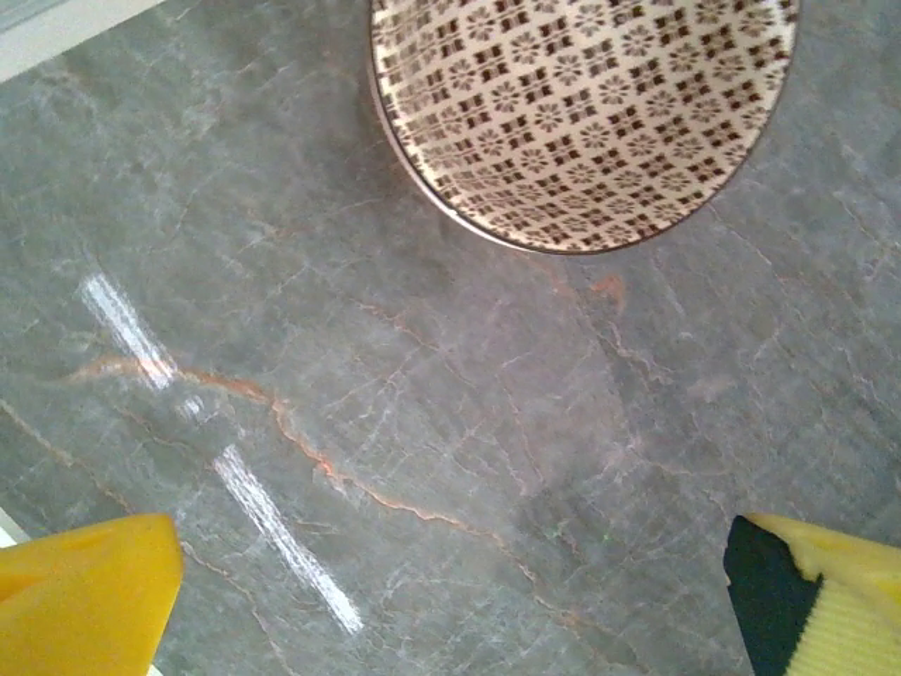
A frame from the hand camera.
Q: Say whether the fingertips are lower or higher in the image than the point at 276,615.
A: Higher.
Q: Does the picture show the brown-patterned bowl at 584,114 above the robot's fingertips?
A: Yes.
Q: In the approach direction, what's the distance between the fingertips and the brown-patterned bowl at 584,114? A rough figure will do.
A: Around 14 centimetres.
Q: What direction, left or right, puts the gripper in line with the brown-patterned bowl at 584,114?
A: Right.
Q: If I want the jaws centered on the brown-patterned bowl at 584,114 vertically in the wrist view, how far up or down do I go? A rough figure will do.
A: 6 centimetres up.
